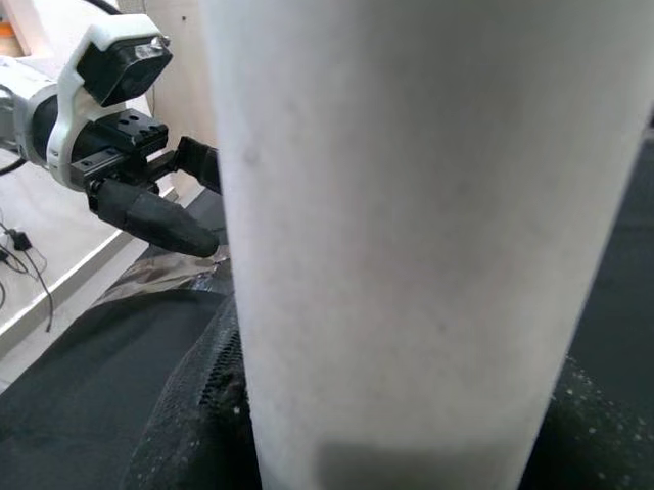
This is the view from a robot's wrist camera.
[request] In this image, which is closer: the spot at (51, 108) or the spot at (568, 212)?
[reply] Between the spot at (51, 108) and the spot at (568, 212), the one closer to the camera is the spot at (568, 212).
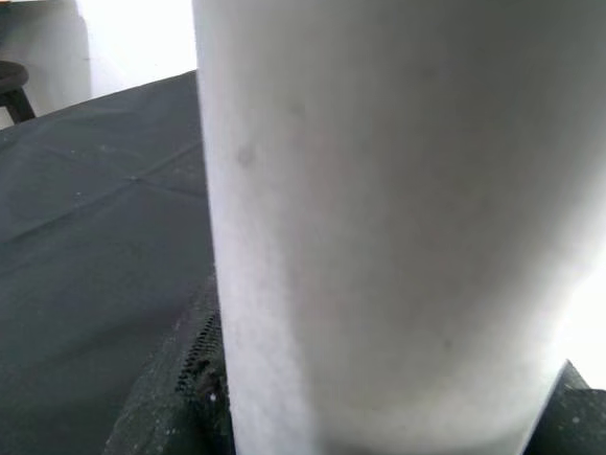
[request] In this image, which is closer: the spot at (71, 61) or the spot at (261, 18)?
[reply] Between the spot at (71, 61) and the spot at (261, 18), the one closer to the camera is the spot at (261, 18).
